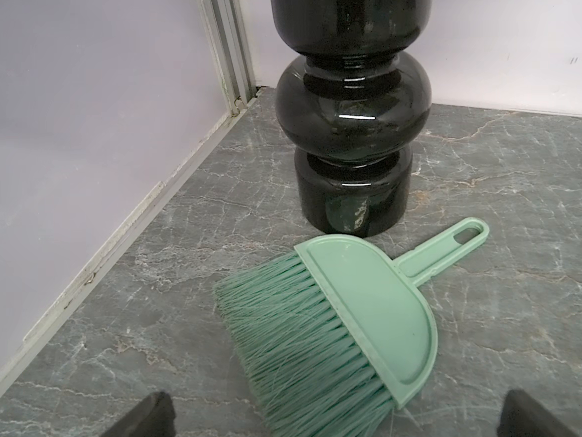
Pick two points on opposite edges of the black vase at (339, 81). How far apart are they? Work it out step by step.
Real span ≈ 10.1 cm
Edges: (278, 81), (429, 81)
Span in pixels = 429 − 278 = 151 px
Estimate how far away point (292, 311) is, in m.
0.219
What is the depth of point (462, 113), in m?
0.376
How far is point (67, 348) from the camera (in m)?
0.217
